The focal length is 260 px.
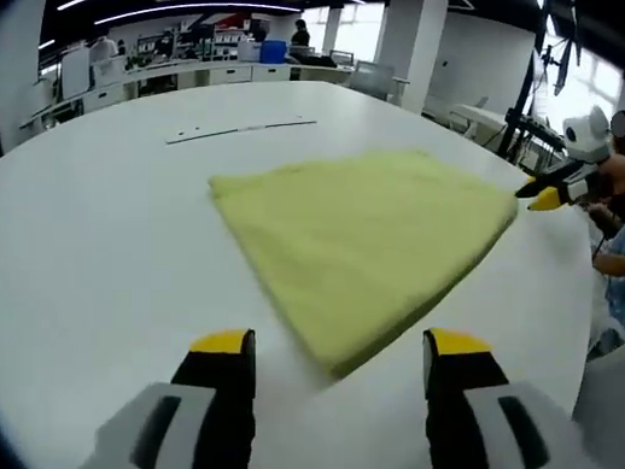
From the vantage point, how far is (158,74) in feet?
5.174

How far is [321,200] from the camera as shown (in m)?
0.252

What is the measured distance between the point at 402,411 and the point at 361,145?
388 millimetres

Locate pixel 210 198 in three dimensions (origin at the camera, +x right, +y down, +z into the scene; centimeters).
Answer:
(-10.4, -3.6, 24.2)

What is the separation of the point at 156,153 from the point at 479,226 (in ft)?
1.487

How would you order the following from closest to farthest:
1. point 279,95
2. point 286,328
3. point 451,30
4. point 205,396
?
1. point 205,396
2. point 286,328
3. point 279,95
4. point 451,30

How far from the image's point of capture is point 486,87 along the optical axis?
3.211 m

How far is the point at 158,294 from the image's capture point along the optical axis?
15.2cm

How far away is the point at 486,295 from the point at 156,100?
91.6 cm

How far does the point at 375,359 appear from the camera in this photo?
135 millimetres

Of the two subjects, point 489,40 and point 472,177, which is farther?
point 489,40

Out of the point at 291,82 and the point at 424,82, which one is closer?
the point at 291,82

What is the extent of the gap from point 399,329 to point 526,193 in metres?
0.326

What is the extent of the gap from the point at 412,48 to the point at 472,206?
14.323 feet

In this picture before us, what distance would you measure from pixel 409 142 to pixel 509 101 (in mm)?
4588

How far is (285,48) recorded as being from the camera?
2051 mm

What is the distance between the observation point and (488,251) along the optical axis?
0.224 meters

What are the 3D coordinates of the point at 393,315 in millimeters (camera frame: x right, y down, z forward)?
(54, 55, 161)

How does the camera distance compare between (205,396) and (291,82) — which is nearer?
(205,396)

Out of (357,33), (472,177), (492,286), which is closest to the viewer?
(492,286)

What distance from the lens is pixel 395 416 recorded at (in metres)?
0.108

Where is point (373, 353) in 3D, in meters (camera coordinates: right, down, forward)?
(0.035, 0.072, 0.138)

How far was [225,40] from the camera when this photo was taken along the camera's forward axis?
4128 mm
